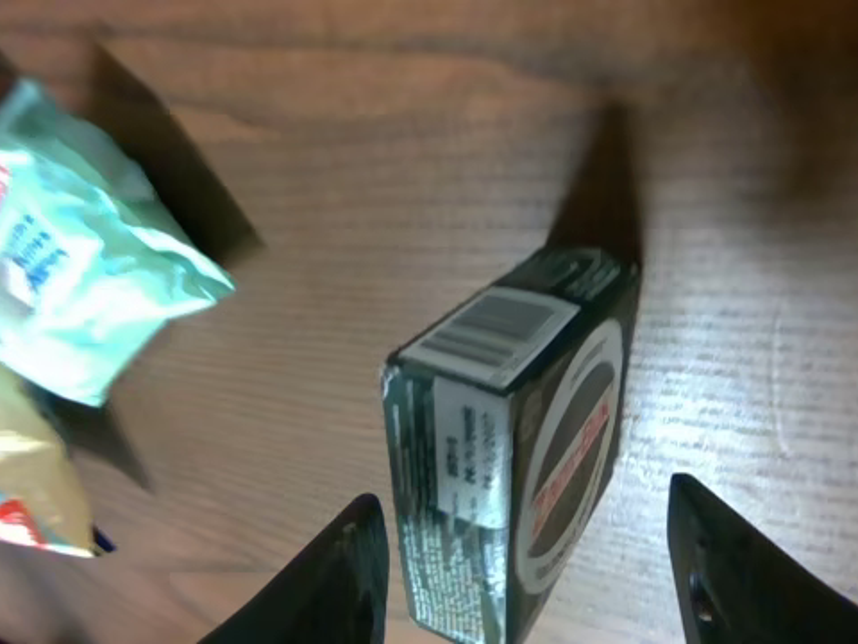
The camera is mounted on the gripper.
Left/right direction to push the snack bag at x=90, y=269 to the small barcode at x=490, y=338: right.
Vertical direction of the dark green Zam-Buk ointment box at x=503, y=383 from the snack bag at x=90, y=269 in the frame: down
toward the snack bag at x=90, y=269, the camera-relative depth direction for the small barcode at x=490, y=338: farther
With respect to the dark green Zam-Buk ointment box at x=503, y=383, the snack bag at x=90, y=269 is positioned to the left in the frame.
